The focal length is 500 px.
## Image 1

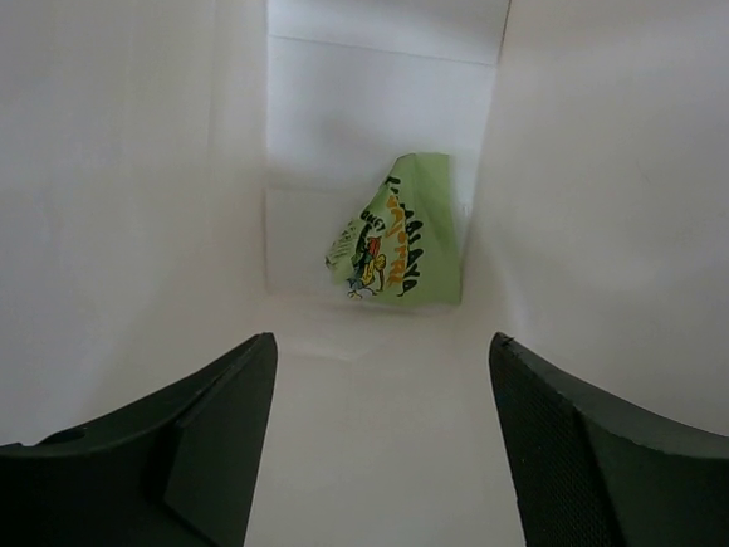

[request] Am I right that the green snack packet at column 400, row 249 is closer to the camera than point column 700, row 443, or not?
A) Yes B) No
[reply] B
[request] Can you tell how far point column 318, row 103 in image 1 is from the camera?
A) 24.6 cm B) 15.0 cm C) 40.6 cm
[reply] A
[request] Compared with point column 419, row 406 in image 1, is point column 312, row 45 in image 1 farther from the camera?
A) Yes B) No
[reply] B
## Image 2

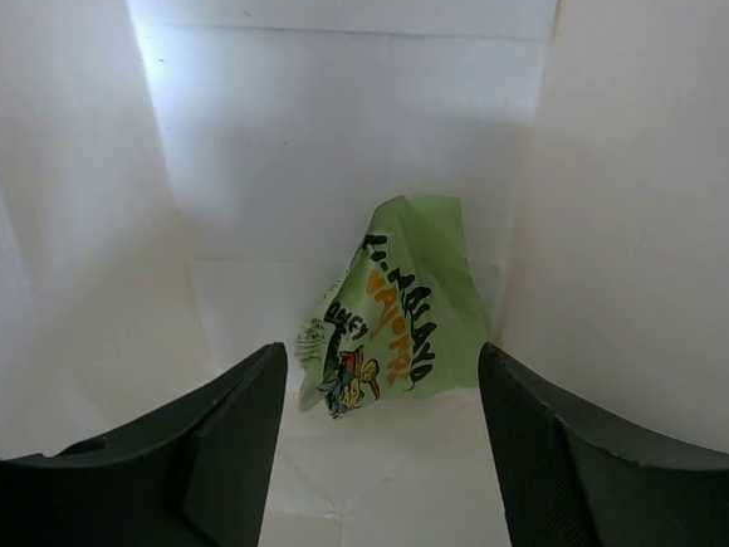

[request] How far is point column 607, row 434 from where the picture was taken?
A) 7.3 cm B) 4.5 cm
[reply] A
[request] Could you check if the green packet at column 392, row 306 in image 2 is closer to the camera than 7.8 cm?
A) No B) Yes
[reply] A
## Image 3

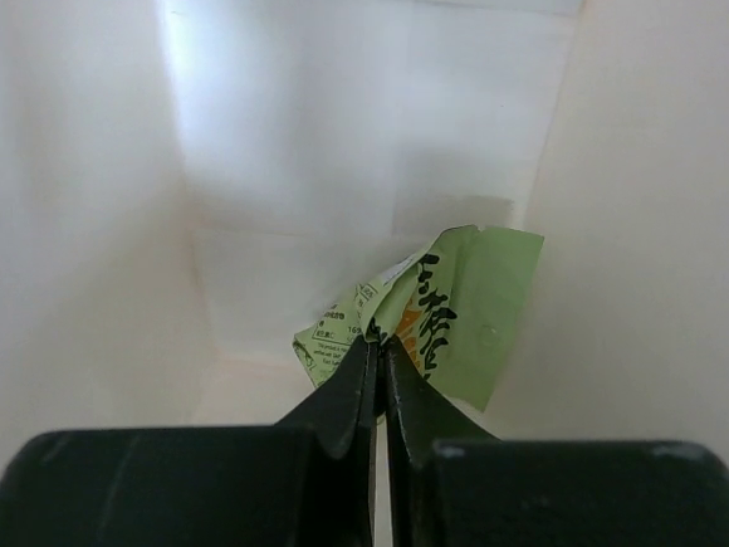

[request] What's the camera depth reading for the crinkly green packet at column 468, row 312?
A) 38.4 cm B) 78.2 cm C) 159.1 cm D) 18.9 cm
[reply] D
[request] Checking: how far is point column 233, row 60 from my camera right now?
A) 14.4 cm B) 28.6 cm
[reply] A
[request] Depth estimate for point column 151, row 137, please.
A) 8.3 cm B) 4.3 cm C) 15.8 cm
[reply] C
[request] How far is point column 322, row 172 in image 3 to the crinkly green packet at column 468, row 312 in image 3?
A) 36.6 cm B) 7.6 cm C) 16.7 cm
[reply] B
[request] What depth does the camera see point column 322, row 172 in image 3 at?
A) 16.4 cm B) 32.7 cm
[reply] A
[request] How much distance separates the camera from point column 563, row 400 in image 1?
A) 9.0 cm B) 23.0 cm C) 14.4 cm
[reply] A
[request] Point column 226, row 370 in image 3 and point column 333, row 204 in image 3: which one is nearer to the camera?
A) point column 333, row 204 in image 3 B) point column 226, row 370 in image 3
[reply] A
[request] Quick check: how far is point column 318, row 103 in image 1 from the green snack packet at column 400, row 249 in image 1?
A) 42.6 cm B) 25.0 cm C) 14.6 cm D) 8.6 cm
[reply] D
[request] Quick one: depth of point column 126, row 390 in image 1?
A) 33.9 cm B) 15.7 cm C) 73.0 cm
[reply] A
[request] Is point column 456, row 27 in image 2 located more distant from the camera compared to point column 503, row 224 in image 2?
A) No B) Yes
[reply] A
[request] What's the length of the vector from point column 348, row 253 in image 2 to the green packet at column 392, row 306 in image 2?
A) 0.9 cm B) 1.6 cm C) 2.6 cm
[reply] C
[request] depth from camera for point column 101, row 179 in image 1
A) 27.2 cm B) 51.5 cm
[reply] A
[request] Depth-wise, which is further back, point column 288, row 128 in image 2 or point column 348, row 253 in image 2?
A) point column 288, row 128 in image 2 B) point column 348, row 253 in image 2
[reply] B
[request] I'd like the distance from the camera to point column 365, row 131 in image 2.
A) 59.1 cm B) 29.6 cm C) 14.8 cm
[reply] C
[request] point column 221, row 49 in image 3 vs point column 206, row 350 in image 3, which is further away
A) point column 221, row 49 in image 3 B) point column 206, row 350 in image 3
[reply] B
